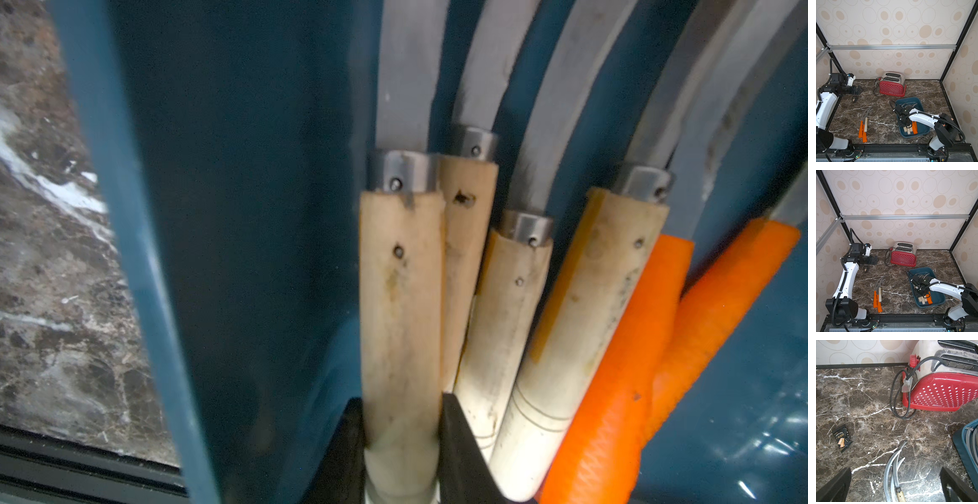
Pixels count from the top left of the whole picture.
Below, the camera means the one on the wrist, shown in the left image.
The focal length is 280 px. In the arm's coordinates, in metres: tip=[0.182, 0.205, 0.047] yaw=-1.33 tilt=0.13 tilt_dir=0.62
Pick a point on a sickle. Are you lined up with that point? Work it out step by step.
Sickle: pixel (400, 306)
Where the gripper would land: (405, 411)
Offset right in the picture: about -0.001 m
Offset up in the picture: about 0.047 m
Picture right, in the arm's axes = (cos(yaw), sin(yaw)) = (cos(-1.33), sin(-1.33)) = (0.238, -0.971)
Picture up, in the arm's axes = (-sin(yaw), cos(yaw)) = (0.971, 0.238)
Move = offset right * picture right + offset up * picture up = -0.001 * (0.238, -0.971) + 0.047 * (0.971, 0.238) = (0.045, 0.012) m
Target = tip + move = (0.182, 0.205) + (0.045, 0.012) = (0.227, 0.217) m
Length of the move = sqrt(0.045^2 + 0.012^2) = 0.047 m
Lined up (within 0.02 m)? 0.047 >= 0.02, so no
